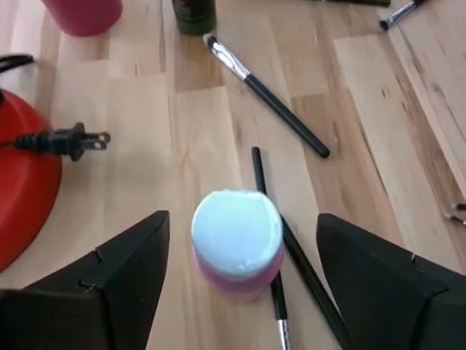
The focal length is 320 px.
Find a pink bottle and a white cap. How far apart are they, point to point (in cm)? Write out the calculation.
Pink bottle: at (85, 17), depth ≈ 25.2 cm
White cap: at (237, 219), depth ≈ 9.6 cm
Difference across the image ≈ 18.0 cm
Depth difference = 25.2 − 9.6 = 15.6 cm
Straight-line distance = √(difference across the image² + depth difference²) = √(18.0² + 15.6²) = 23.8 cm
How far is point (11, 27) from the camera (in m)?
0.28
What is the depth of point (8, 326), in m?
0.04
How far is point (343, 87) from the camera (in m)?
0.23
